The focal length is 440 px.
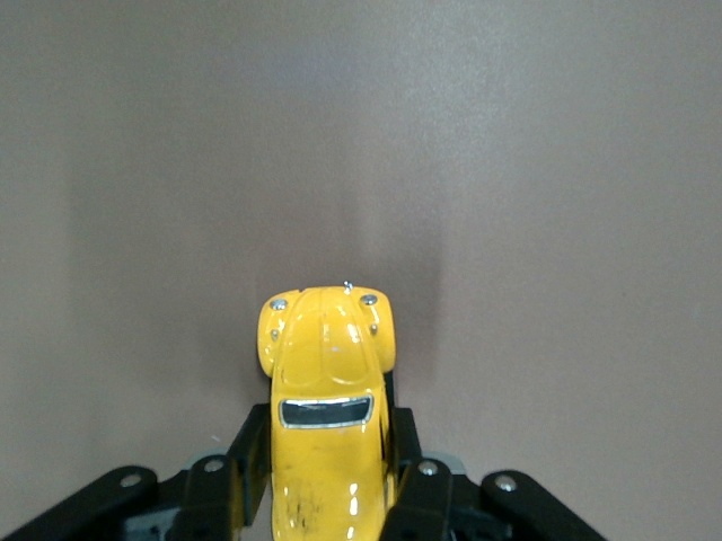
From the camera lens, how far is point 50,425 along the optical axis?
0.541 ft

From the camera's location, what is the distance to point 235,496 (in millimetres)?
108

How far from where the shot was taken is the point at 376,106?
16.6 centimetres

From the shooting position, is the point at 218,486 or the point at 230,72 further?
the point at 230,72

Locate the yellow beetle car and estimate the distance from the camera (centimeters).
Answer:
[327, 395], 13.3 centimeters

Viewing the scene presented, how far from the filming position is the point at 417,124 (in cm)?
16.7

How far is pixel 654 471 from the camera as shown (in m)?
0.173

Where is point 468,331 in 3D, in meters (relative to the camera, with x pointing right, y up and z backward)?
(0.041, -0.023, -0.169)

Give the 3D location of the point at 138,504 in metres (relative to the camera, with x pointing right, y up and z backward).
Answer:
(-0.054, -0.055, -0.103)

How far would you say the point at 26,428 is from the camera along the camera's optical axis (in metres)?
0.165

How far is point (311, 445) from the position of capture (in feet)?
0.428

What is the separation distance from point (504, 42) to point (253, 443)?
170mm

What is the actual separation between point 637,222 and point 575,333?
0.164 feet

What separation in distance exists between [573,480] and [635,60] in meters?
0.168

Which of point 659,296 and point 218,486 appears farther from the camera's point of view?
point 659,296

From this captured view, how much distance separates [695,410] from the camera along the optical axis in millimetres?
173

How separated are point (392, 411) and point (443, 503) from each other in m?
0.051
